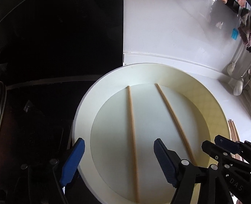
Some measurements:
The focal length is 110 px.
**Question:** the depth at the surface at column 49, row 94?
[A] 7.6 centimeters [B] 26.0 centimeters [C] 48.3 centimeters [D] 14.1 centimeters
**Answer:** [B] 26.0 centimeters

**Question:** closest to cam between the surface at column 192, row 87 and the surface at column 92, row 71?
[A] the surface at column 92, row 71 [B] the surface at column 192, row 87
**Answer:** [B] the surface at column 192, row 87

**Question:** Of the two, the surface at column 179, row 52 and the surface at column 121, row 90, which one is farther back?
[A] the surface at column 179, row 52 [B] the surface at column 121, row 90
**Answer:** [A] the surface at column 179, row 52

**Question:** The surface at column 180, row 83 is how far from the camera?
[A] 15.7 centimeters [B] 23.9 centimeters
**Answer:** [B] 23.9 centimeters

**Question:** Measure the straight-line distance from the surface at column 179, row 52 to the surface at column 180, row 83.
[A] 7.2 centimeters [B] 1.6 centimeters [C] 15.4 centimeters [D] 3.4 centimeters
**Answer:** [C] 15.4 centimeters

